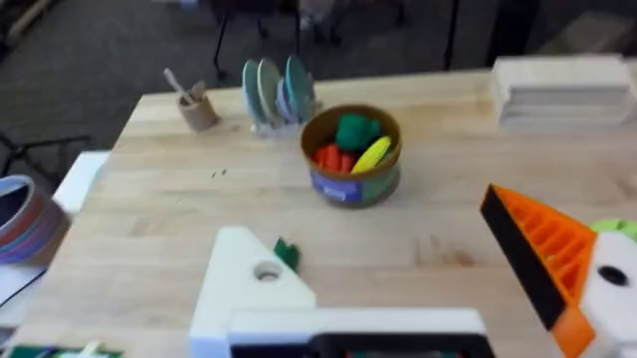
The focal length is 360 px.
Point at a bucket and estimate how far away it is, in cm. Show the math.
Location: (359, 189)
Opposite edges: (351, 105), (351, 206)
Size in the image = 206 - 105 = 101 px
Actual size ~ 14.9 cm
Distance = focal length * actual size / size in the image = 360 * 14.9 / 101 = 53.1 cm
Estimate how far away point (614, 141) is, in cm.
54.0
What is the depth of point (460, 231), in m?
0.489
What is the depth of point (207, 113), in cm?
68.2
